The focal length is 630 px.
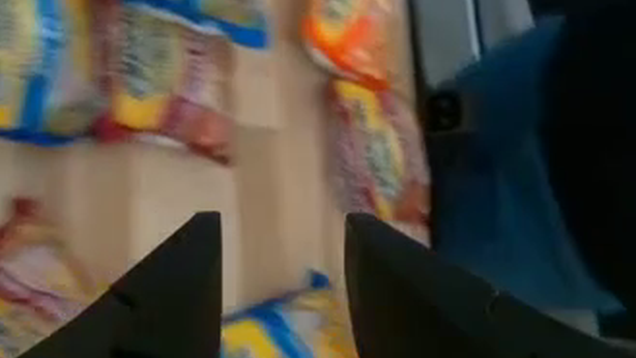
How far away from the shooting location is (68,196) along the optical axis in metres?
0.383

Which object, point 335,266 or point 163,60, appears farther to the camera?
point 335,266

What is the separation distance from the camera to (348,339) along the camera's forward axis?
502 millimetres

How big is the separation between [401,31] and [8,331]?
18.98 inches

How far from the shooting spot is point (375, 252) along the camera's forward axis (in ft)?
0.300

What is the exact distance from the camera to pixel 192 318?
70 mm

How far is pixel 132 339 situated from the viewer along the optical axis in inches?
2.46

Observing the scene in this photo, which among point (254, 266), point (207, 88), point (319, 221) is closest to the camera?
point (207, 88)

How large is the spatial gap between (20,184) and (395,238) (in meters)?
0.327

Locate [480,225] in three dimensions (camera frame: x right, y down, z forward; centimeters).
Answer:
(15.9, 4.5, 66.3)

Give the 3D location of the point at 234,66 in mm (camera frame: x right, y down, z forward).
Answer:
(-67, -89, 489)

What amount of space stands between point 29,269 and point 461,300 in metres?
0.307

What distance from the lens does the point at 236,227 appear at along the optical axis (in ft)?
1.565

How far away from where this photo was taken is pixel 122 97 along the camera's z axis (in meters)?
0.369

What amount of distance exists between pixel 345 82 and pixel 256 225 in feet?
0.491

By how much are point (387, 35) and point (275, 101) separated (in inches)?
5.15

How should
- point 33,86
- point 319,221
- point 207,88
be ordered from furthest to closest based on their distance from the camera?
point 319,221
point 207,88
point 33,86

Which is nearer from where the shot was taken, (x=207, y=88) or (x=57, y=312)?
(x=57, y=312)

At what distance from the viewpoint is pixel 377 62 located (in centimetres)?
56.3

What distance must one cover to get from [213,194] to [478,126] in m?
0.341

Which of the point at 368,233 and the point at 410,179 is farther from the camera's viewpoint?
the point at 410,179

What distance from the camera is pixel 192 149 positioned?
42.1 cm

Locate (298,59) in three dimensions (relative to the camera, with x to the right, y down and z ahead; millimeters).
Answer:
(-18, -104, 541)
